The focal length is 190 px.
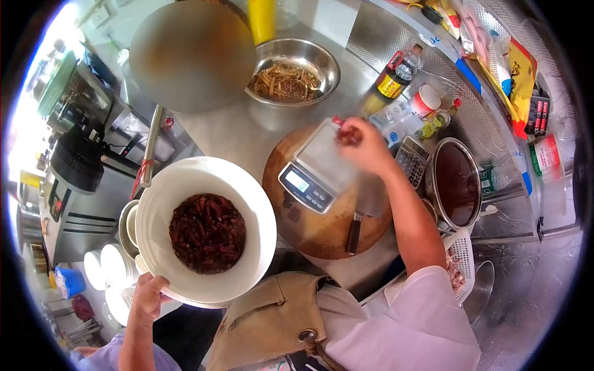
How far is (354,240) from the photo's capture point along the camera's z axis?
49.8cm

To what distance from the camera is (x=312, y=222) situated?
0.520 meters

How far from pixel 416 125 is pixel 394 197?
0.510 meters

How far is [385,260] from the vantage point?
570mm

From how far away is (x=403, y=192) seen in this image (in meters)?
0.312

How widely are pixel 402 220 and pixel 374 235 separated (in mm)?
210

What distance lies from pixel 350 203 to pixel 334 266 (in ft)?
0.696

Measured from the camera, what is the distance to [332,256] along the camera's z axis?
500 millimetres

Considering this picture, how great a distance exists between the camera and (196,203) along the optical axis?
1.981 ft

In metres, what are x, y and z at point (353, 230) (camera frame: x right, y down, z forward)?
(0.154, 0.140, 0.507)

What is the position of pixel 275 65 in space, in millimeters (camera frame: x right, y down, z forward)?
(-89, -462, 661)

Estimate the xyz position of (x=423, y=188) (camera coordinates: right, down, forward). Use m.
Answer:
(0.486, 0.030, 0.626)

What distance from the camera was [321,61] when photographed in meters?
0.602

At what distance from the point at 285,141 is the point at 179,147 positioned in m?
1.028

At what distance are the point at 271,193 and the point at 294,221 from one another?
0.339 feet

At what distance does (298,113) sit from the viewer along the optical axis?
70.7 cm

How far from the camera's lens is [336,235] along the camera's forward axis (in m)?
0.508
